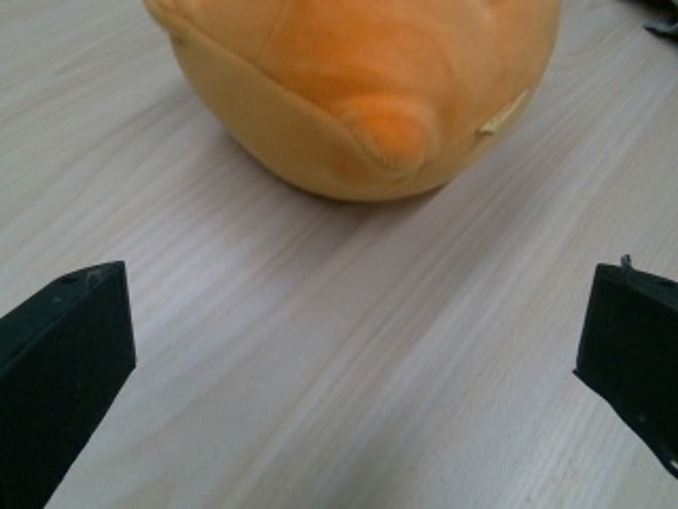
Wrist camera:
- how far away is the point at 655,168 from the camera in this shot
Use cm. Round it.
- Roughly 23cm.
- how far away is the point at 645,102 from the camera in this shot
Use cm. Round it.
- Roughly 26cm.
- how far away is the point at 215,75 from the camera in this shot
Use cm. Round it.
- Roughly 15cm.
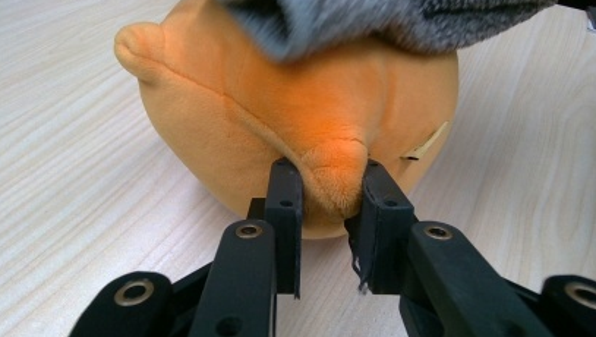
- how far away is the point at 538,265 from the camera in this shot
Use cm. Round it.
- Roughly 15cm.
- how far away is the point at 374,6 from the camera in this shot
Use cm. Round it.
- Roughly 10cm.
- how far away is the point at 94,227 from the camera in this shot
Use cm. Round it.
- Roughly 16cm.
